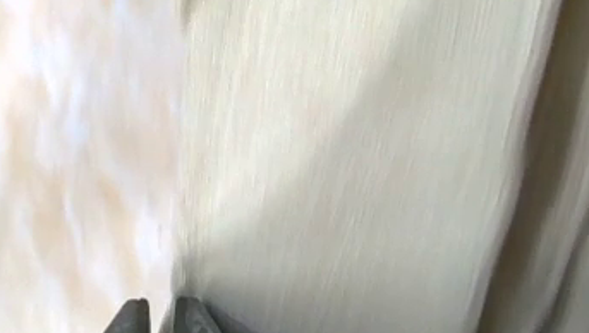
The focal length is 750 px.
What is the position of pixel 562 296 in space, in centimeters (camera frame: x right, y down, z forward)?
(3.1, 1.5, 9.0)

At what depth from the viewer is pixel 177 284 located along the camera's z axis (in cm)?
15.5

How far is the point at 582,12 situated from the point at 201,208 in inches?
3.21

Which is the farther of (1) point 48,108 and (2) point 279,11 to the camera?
(1) point 48,108

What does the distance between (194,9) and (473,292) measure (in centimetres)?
7.6

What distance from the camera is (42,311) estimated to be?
22.3 cm

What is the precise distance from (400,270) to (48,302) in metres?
0.143

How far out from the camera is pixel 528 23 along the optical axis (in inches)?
3.54

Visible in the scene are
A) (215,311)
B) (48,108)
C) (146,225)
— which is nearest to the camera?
(215,311)

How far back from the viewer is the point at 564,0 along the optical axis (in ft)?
0.286

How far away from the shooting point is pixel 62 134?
19.6 centimetres

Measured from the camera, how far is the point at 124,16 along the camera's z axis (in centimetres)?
16.4

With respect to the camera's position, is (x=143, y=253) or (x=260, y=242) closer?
(x=260, y=242)

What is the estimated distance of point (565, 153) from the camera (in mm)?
88

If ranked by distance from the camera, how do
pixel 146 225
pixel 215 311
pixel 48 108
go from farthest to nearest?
1. pixel 48 108
2. pixel 146 225
3. pixel 215 311

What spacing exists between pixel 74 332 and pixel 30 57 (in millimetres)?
80

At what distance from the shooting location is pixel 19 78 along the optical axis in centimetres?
21.6

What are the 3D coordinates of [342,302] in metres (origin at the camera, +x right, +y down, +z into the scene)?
(0.007, 0.021, 0.118)

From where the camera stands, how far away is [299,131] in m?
0.123

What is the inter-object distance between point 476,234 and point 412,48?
0.085 ft

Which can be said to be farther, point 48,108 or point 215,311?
point 48,108

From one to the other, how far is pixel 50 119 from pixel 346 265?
0.117 m

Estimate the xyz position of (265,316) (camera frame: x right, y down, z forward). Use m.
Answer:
(-0.005, 0.027, 0.133)
